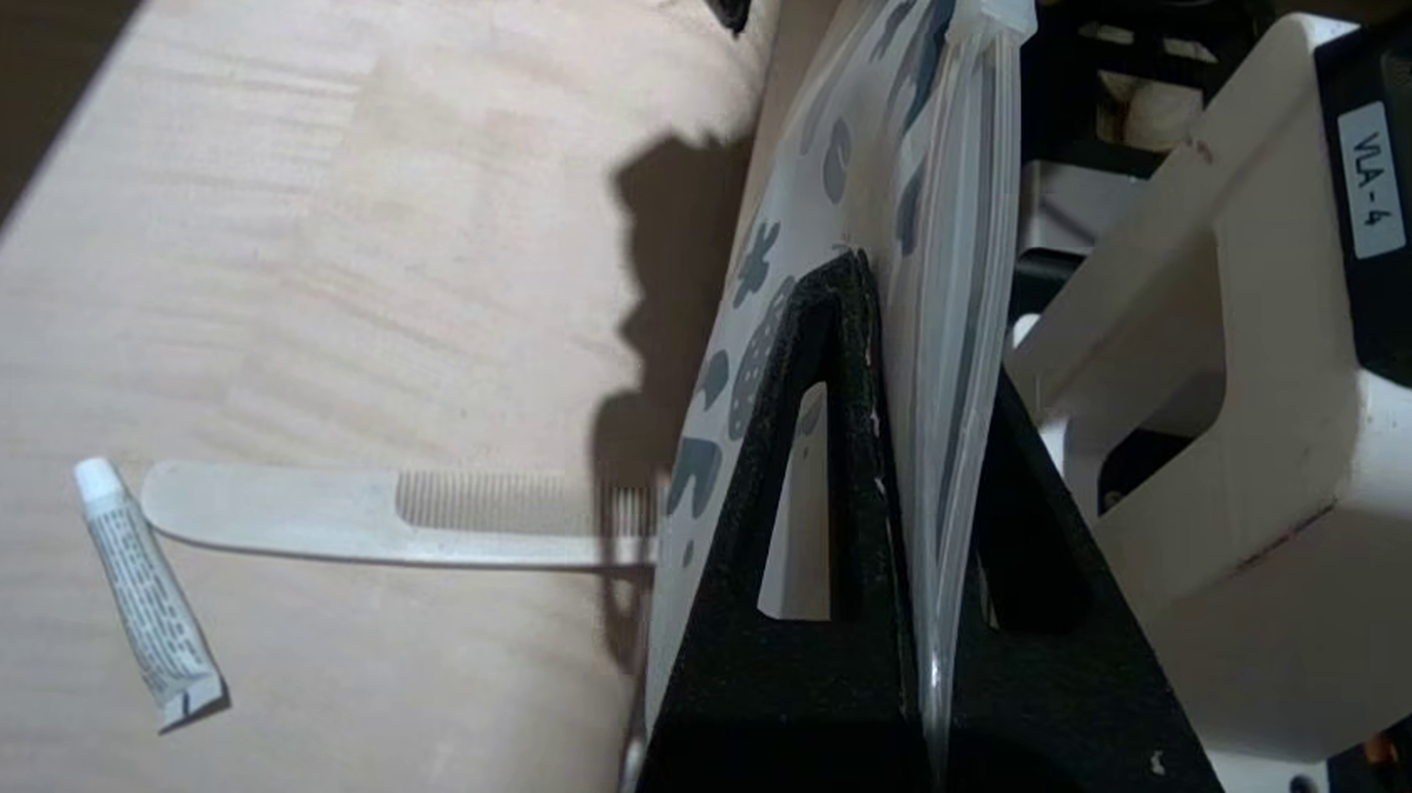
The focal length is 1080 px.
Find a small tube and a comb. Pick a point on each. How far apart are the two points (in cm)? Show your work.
Small tube: at (147, 596), depth ≈ 26.3 cm
Comb: at (376, 520), depth ≈ 29.0 cm
Gap in the image plane ≈ 4.9 cm
Depth gap = 29.0 - 26.3 = 2.7 cm
Distance = sqrt(gap in the image plane^2 + depth gap^2) = sqrt(4.9^2 + 2.7^2) = 5.6 cm
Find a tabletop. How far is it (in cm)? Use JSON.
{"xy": [259, 214], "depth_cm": 32.7}
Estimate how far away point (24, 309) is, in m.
0.299
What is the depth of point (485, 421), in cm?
31.3
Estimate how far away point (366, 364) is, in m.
0.312
